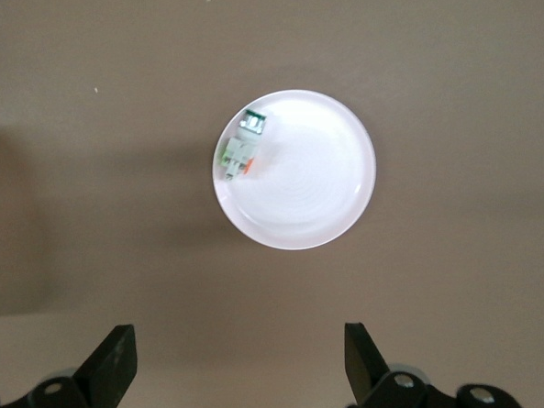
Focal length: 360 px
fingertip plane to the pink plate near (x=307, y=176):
27 cm
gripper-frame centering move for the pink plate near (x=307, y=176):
right: 7 cm, up: 6 cm
